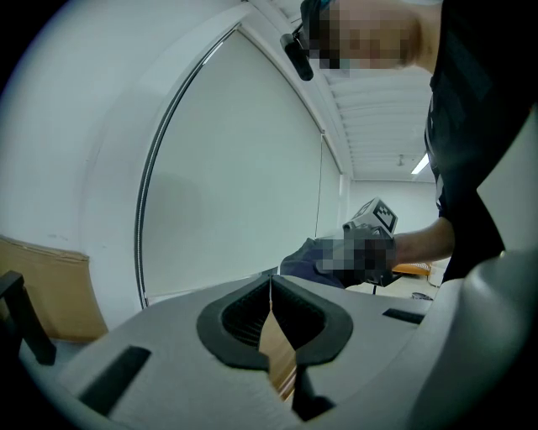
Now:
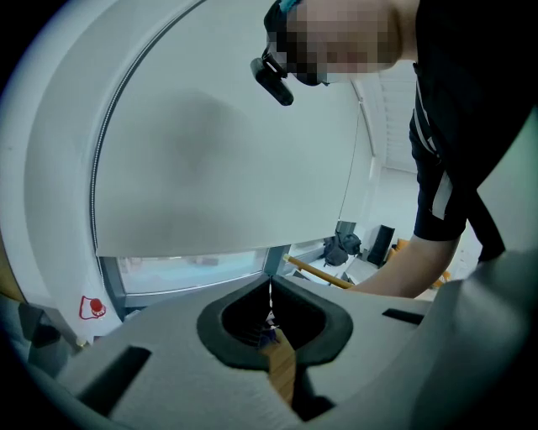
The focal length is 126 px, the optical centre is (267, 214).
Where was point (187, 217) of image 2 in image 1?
[207, 260]
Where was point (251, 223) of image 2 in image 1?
[246, 256]
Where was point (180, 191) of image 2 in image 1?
[201, 245]
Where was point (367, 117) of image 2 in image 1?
[330, 143]
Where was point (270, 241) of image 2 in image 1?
[260, 266]
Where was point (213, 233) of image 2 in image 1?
[223, 268]
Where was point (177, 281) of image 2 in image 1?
hidden
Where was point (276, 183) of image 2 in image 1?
[259, 226]
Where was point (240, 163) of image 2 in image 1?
[235, 219]
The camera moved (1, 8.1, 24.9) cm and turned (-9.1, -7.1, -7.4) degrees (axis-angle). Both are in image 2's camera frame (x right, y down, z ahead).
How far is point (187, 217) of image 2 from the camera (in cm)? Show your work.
In image 1: (207, 260)
Lens distortion: too large to triangulate
Depth by eye ~ 34.8 cm
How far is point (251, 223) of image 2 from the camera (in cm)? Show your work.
In image 1: (246, 256)
Lens distortion: small
Without the rotation = (246, 256) rotated by (9.1, 7.1, 7.4) degrees = (259, 232)
Disparity in y = 232 - 223 = 9 px, too small to triangulate
Depth by eye ~ 51.5 cm
